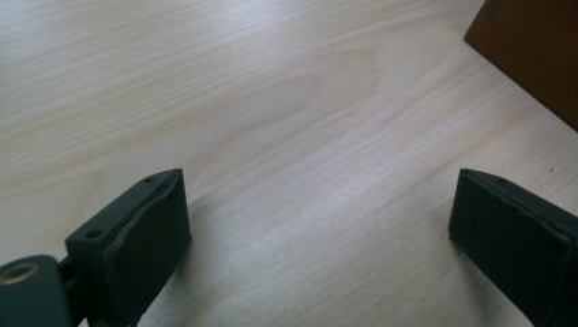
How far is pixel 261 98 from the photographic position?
0.128 meters

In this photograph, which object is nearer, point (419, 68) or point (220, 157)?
point (220, 157)

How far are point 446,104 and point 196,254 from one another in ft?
0.379

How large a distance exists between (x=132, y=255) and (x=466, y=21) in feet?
0.583

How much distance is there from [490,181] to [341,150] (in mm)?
52

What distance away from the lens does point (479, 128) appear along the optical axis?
0.120 m

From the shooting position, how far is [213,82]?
0.132 meters

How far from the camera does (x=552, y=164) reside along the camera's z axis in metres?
0.112

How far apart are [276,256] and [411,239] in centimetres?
4.6

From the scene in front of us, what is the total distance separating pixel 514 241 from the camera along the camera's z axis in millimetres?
66

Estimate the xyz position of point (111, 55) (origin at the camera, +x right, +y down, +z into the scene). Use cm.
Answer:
(-8.6, -5.2, 14.1)

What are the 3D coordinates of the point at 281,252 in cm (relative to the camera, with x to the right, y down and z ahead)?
(-0.3, 2.9, 9.8)

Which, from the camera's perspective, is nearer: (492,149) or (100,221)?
(100,221)

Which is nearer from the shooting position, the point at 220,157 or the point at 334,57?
the point at 220,157

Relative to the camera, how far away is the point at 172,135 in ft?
0.392

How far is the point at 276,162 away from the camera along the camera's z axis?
0.113 m

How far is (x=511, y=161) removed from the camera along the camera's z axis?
0.370 ft

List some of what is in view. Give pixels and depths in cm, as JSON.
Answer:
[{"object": "box", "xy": [539, 47], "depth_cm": 11.5}]
